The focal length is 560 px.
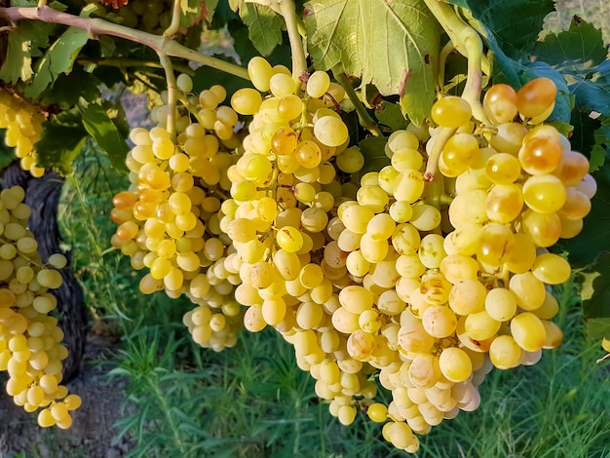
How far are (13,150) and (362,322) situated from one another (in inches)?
37.4

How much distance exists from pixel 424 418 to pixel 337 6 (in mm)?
360

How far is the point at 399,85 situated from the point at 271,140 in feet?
0.35

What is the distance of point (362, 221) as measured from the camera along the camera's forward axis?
414 mm

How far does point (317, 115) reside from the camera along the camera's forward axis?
450 millimetres

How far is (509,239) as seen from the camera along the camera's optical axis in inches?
13.0

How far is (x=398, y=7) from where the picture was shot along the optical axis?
436mm

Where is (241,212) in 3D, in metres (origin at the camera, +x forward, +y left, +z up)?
(0.46, 0.05, 0.01)

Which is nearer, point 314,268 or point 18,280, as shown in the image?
point 314,268

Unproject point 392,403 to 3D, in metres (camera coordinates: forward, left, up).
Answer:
(0.53, -0.08, -0.17)

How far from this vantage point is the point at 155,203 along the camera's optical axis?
57 centimetres

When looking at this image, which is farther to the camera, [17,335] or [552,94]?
[17,335]

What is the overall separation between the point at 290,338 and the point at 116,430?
3.28 feet

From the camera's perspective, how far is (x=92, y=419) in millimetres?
1350

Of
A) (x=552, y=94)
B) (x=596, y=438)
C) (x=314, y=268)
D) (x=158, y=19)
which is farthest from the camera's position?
(x=596, y=438)

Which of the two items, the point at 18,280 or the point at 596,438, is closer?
the point at 18,280

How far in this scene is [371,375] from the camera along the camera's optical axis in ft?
2.03

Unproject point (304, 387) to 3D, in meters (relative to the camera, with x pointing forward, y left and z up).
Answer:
(1.13, 0.00, -0.32)

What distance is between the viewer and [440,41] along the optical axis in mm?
466

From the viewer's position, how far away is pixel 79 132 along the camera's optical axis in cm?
89

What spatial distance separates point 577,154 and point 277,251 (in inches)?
8.8

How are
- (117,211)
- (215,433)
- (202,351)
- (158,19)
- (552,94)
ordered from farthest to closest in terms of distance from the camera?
(202,351) > (215,433) > (158,19) > (117,211) > (552,94)

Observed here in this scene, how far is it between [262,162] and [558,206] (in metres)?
0.22
